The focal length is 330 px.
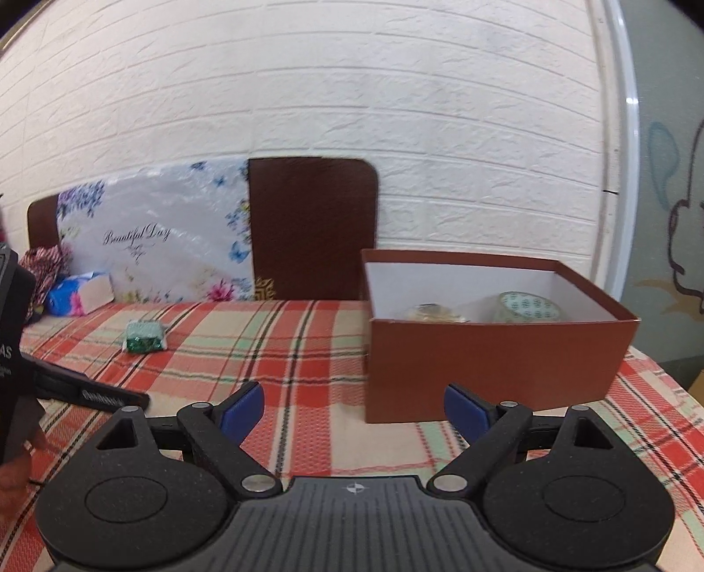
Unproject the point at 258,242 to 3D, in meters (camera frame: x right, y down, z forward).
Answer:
(-0.160, -0.108, 0.508)

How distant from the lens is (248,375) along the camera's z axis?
334 mm

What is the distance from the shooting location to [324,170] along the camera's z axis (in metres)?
0.475

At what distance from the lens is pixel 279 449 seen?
239 mm

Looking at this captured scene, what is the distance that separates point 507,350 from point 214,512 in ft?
0.793

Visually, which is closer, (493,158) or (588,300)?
(588,300)

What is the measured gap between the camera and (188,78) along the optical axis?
416 millimetres

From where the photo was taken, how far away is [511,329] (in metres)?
0.229

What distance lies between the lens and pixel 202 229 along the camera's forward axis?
1.621 ft

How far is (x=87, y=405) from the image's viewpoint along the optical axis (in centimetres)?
14.7

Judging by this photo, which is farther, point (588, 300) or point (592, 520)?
point (588, 300)

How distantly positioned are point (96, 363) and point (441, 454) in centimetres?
41.1

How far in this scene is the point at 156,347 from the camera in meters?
0.358

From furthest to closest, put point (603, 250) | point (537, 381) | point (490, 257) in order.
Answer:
point (603, 250), point (490, 257), point (537, 381)

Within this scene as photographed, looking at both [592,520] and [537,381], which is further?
[537,381]

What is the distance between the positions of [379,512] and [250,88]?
588 mm

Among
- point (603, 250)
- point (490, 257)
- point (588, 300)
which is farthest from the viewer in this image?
point (603, 250)

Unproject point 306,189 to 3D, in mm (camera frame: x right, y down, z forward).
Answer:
(-79, -187, 484)

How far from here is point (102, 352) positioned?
0.343m

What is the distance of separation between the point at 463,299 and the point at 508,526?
1.282 ft

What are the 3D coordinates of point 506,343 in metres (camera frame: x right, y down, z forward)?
(0.116, 0.027, 0.236)

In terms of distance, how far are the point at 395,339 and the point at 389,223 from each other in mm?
339

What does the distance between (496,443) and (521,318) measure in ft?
0.988
